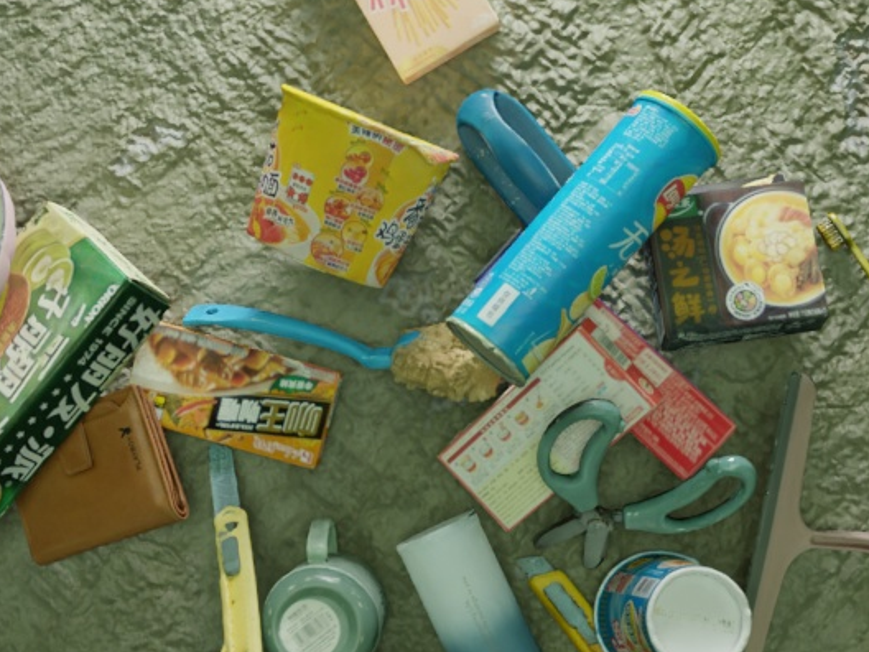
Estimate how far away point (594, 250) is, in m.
0.99
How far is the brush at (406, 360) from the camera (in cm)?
110.5
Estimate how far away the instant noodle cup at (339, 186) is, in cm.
107.7
